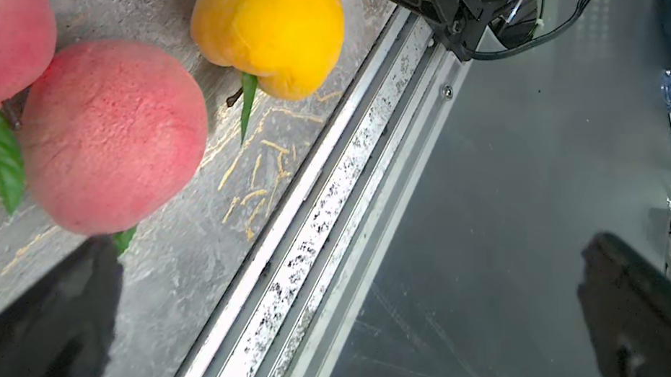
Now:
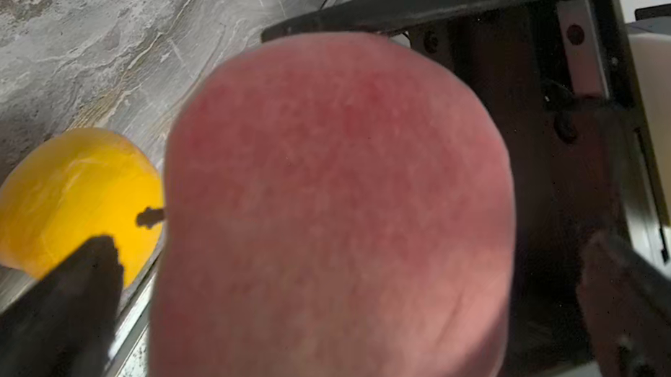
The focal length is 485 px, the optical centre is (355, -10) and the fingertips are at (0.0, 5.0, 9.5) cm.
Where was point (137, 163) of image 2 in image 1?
out of view
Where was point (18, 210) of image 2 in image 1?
[212, 4]
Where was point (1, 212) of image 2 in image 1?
[200, 9]
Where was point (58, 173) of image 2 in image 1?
out of view
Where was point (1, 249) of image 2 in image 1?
[205, 42]
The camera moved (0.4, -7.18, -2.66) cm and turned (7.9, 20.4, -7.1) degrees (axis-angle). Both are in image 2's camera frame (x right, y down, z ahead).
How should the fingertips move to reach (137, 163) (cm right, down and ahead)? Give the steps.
Same point in image 1: out of view, so can't triangulate
Depth by eye ≈ 25.7 cm
Right of the camera ≈ -11.6 cm
Down from the camera ≈ 8.6 cm
From the fingertips = (right, down, depth) - fingertips = (-11.6, 8.6, 25.7) - (0.0, 5.0, 9.5) = (-11.6, 3.6, 16.2) cm
Would the fingertips close on that exact spot? no
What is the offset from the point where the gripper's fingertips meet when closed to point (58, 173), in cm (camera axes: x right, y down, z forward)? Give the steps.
Same point in image 1: out of view, so can't triangulate
Depth by eye ≈ 23.1 cm
Right of the camera ≈ -14.2 cm
Down from the camera ≈ 8.2 cm
From the fingertips = (right, down, depth) - fingertips = (-14.2, 8.2, 23.1) - (0.0, 5.0, 9.5) = (-14.2, 3.2, 13.6) cm
Would the fingertips close on that exact spot? no
